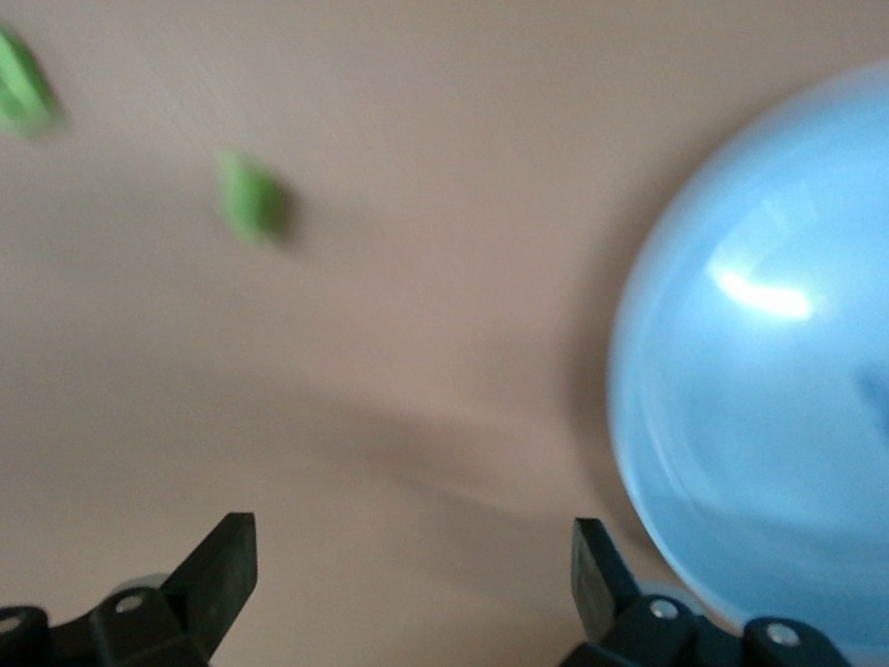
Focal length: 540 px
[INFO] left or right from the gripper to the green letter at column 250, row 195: Left
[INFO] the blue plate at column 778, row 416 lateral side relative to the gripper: Right
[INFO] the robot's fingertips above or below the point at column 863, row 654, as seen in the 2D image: Above
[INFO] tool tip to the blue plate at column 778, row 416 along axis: 31 mm
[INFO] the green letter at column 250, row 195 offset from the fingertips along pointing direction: 43 mm
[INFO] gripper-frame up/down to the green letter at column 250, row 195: Up by 112 mm
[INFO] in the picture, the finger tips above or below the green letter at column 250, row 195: Below
